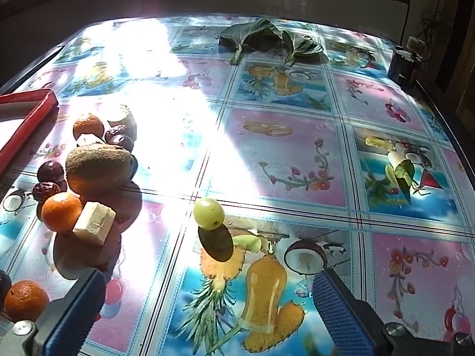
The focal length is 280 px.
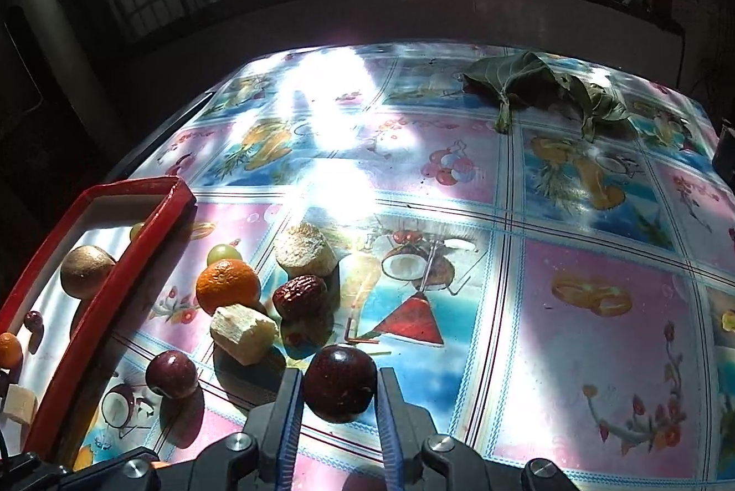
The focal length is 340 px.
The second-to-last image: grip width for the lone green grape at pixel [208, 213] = 0.023 m
